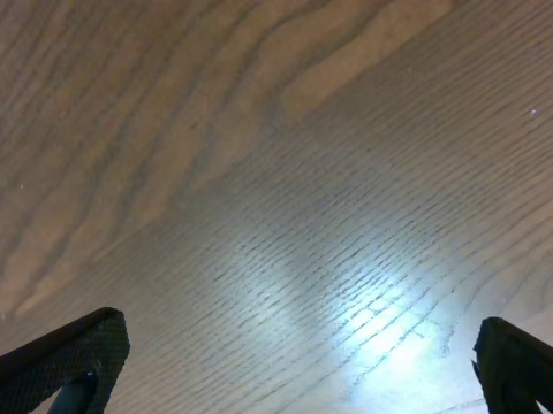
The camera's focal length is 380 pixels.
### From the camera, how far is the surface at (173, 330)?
Looks like 25.0cm.

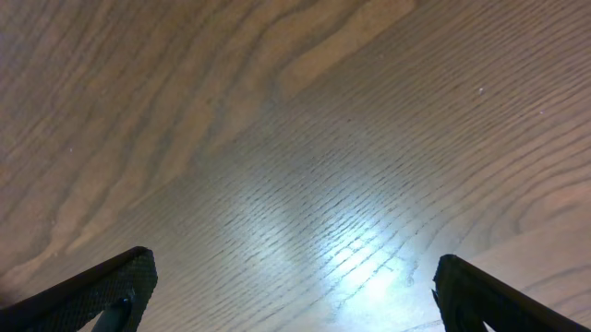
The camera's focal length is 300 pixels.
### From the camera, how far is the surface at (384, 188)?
Looks like 21.2cm.

